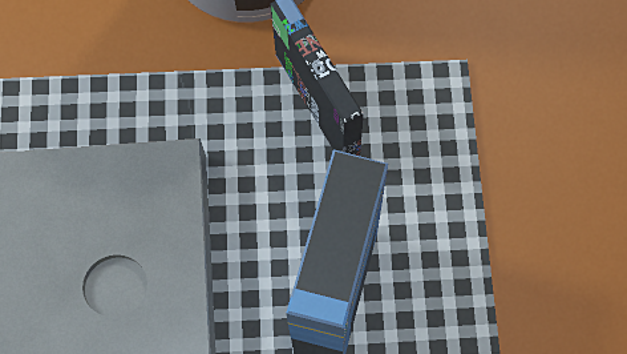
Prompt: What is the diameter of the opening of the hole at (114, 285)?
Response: About 2 cm.

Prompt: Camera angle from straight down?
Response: About 22 deg.

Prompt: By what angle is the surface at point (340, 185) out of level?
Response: About 0 deg.

